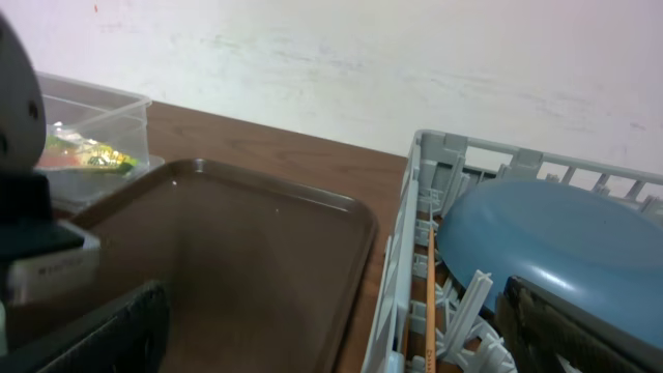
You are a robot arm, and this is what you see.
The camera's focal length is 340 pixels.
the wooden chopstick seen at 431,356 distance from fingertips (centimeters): 18.6
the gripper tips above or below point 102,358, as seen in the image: above
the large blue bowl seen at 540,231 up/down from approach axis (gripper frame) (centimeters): down 7.0
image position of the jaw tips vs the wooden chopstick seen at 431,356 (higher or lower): higher
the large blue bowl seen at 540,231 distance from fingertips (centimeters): 23.4
